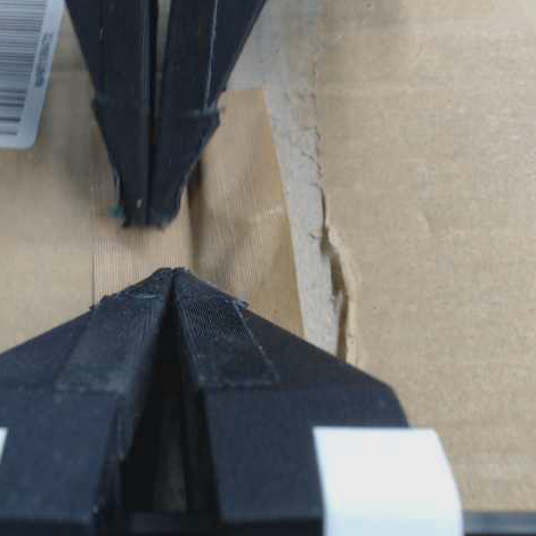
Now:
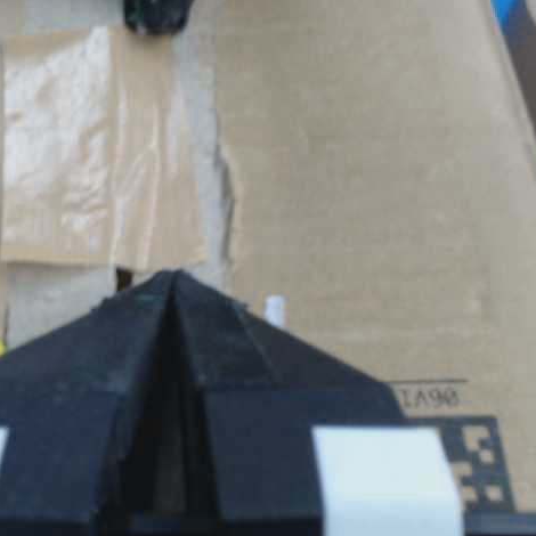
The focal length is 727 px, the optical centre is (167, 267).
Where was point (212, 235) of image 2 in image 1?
[322, 341]
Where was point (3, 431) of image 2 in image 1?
on the gripper
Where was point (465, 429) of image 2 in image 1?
out of view
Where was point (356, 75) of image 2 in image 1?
[478, 148]
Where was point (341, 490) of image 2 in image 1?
on the gripper
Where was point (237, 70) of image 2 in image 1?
[343, 137]
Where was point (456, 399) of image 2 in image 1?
out of view
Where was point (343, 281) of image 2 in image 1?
[476, 400]
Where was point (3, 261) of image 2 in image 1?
hidden
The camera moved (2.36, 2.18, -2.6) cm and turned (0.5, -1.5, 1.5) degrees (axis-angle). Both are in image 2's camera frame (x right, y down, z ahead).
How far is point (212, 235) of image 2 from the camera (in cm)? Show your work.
Match in image 1: (322, 341)
Lens distortion: small
With the camera's turn undone = (322, 341) rotated by (-0.5, 1.5, -1.5) degrees = (344, 344)
Shift in x = 344 - 212 = 132 px
Pixels from centre = 344 - 167 = 177 px
Depth = (focal length · move right - pixels from centre · move ahead) / shift = (727 · 2.36 - 177 · (-2.6)) / 132 = (1715.72 - (-460.2)) / 132 = 2175.92 / 132 = 16.5 cm
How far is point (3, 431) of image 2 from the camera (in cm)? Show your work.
Match in image 1: it moves with the camera, so can't triangulate
Depth by eye ≈ 6.8 cm
